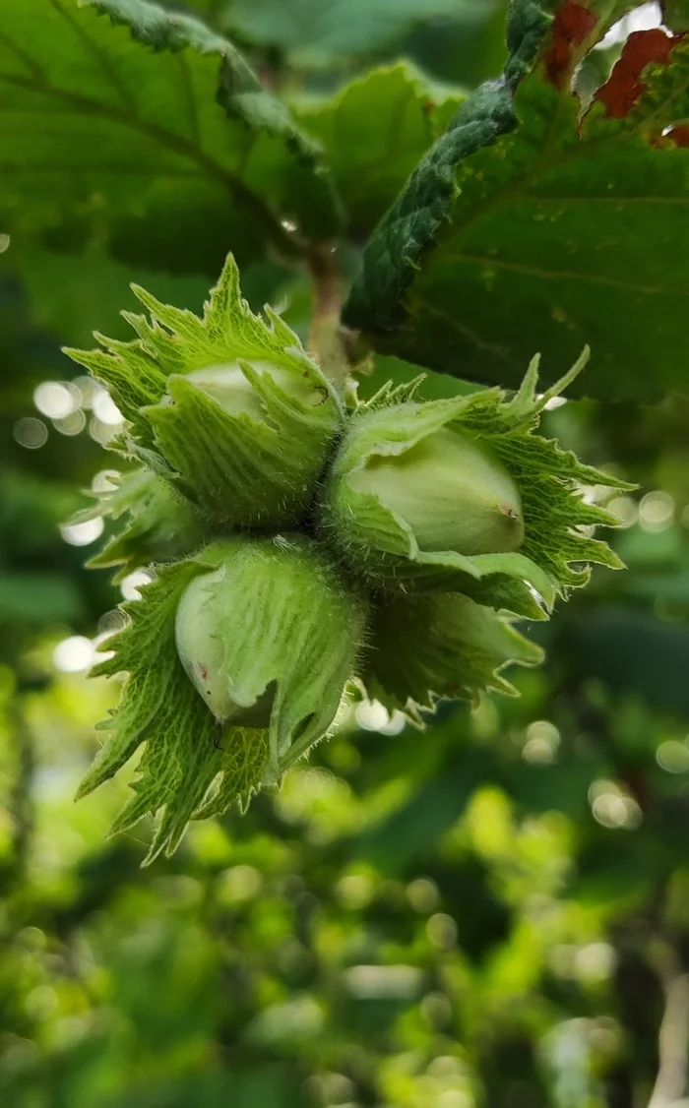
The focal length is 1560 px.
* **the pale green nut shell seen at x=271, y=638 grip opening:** 18mm
